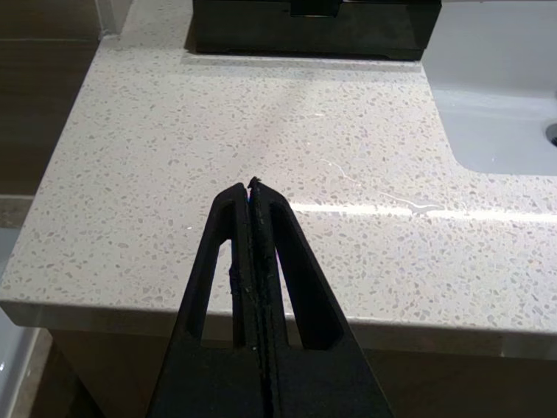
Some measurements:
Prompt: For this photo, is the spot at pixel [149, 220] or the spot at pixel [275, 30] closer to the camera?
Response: The spot at pixel [149, 220].

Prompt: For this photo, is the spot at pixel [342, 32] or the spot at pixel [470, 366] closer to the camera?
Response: The spot at pixel [470, 366].

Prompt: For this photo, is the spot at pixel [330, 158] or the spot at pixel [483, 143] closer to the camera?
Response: The spot at pixel [330, 158].

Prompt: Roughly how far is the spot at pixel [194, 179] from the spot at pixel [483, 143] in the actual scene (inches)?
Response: 15 in.

